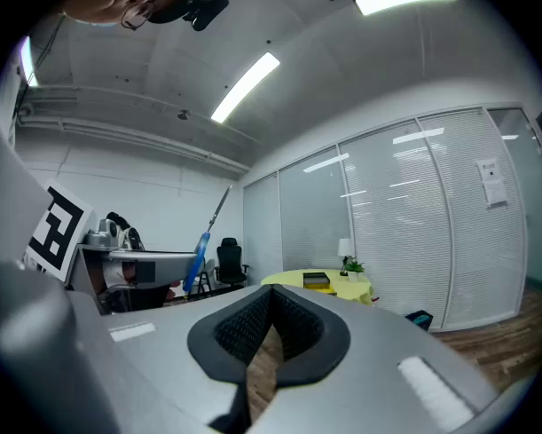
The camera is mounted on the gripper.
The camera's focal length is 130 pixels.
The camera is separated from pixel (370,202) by 1327 millimeters.
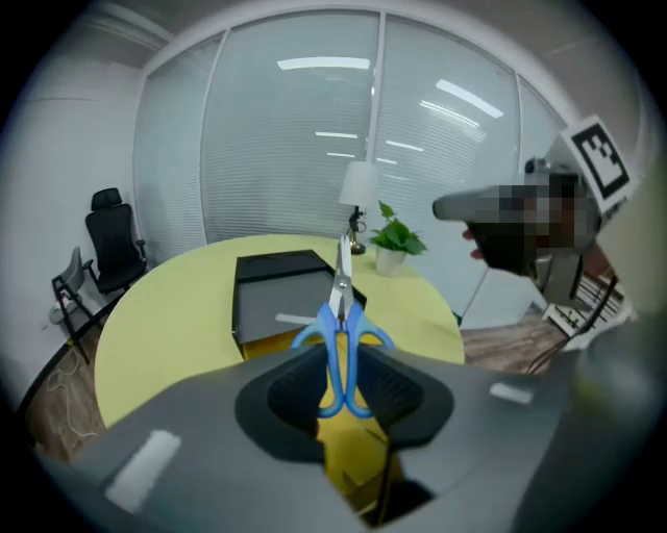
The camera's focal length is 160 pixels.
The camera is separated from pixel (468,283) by 1023 millimeters.
